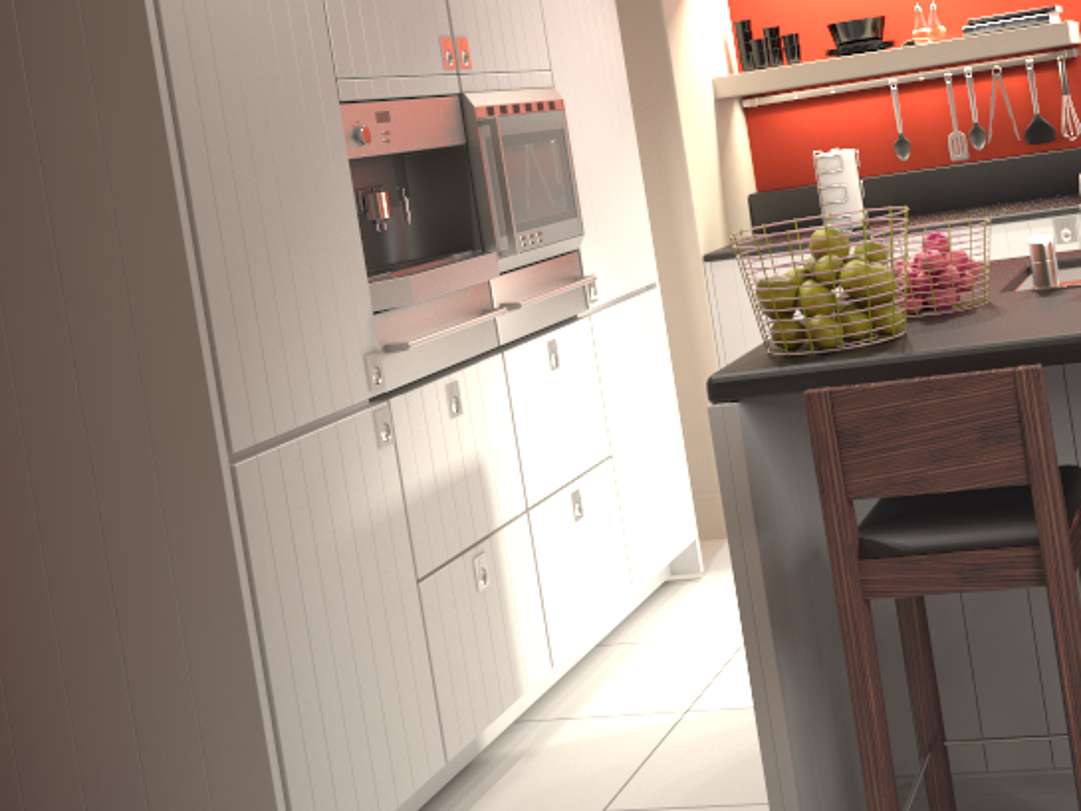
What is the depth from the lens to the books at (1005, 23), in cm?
659.6
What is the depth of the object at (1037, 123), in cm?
678.1
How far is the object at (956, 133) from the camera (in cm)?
687.0
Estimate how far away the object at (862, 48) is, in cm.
680.1
